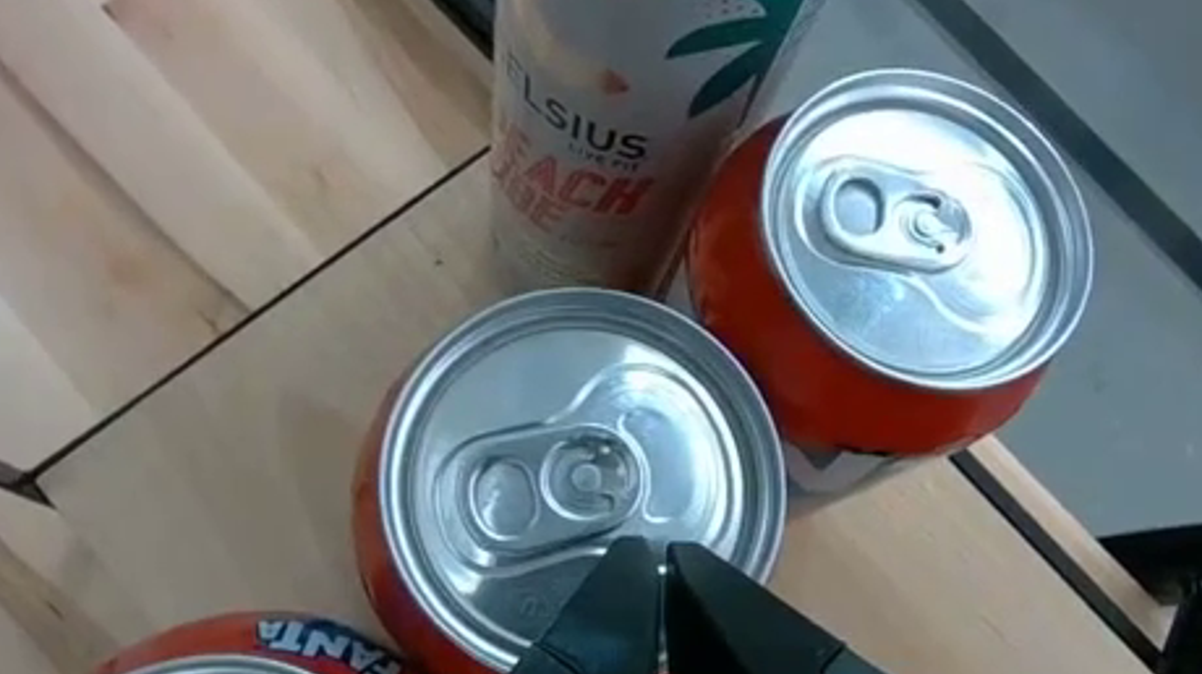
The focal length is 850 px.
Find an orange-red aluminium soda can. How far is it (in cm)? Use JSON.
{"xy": [894, 252], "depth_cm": 12.9}
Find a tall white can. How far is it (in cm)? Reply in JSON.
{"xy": [638, 56], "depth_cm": 13.0}
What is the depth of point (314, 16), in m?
0.312
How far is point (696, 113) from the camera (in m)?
0.143
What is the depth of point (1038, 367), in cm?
12.9
